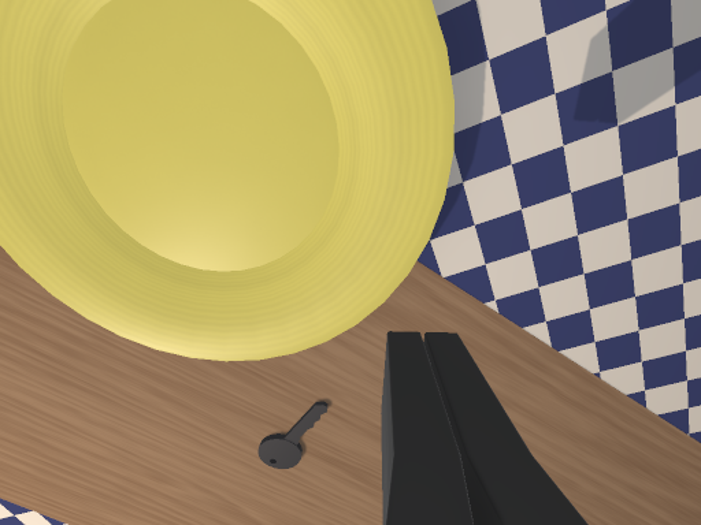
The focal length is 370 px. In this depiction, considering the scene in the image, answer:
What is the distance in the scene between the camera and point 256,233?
15.0 cm

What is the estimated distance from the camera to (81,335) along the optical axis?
18.2 cm

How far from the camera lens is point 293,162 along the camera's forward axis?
0.138 metres

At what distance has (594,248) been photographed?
151 millimetres

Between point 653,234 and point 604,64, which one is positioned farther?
point 653,234

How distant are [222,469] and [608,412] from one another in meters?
0.213

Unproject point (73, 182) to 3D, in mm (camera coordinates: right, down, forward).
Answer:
(-108, -31, 144)

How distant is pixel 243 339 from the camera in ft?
0.528

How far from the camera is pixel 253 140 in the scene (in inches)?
5.32

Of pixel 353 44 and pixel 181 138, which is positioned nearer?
pixel 353 44

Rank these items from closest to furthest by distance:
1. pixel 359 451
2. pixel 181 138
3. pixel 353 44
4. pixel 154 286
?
pixel 353 44 < pixel 181 138 < pixel 154 286 < pixel 359 451

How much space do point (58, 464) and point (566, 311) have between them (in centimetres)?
29.6

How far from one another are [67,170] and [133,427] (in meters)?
0.144

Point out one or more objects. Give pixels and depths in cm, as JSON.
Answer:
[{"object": "plate", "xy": [222, 163], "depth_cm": 13.9}, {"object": "key", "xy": [288, 443], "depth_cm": 20.2}]

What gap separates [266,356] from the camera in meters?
0.162

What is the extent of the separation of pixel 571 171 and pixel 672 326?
9.0 centimetres

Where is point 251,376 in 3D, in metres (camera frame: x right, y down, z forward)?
(-0.050, 0.058, 0.187)

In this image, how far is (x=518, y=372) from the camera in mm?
178
